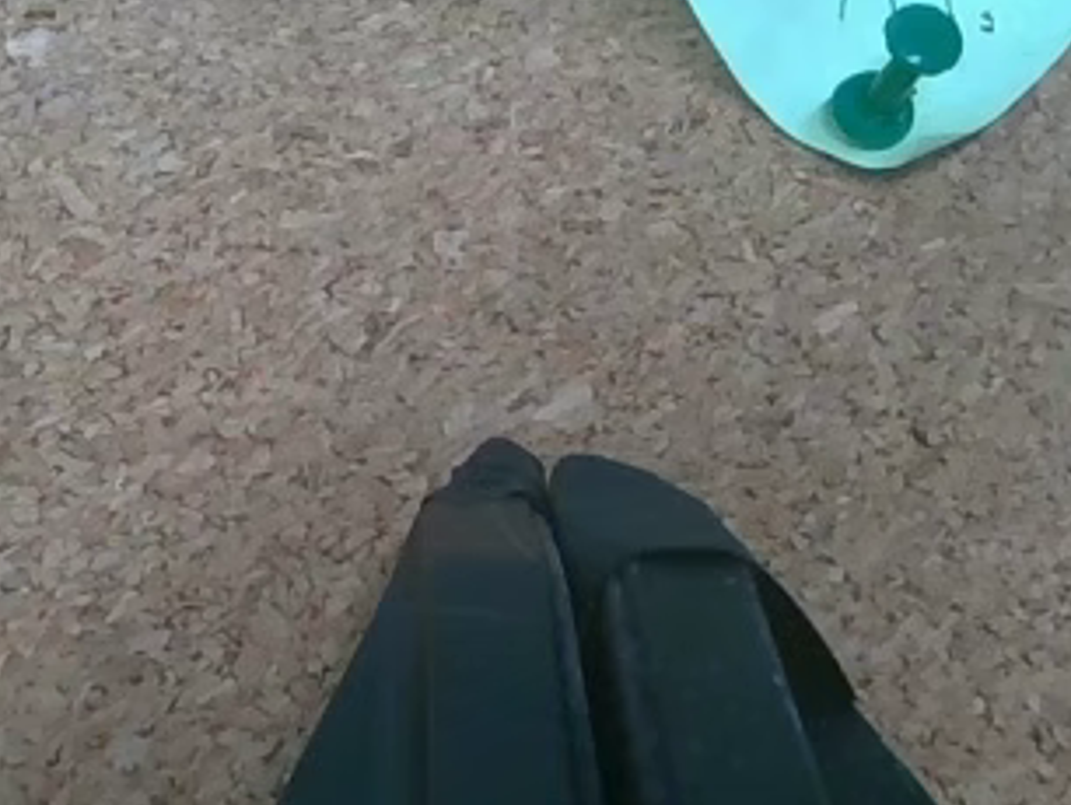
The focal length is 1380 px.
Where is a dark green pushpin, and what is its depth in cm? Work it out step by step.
Location: (873, 106)
Edge pixels: (850, 143), (944, 12)
Size in pixels = √((944 - 850)² + (143 - 12)²) = 161 px
Real size ≈ 1.4 cm
Depth = focal length × real size / size in pixels = 1380 × 1.4 / 161 = 12.0 cm
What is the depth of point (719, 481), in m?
0.11
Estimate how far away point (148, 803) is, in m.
0.09
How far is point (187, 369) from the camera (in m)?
0.11
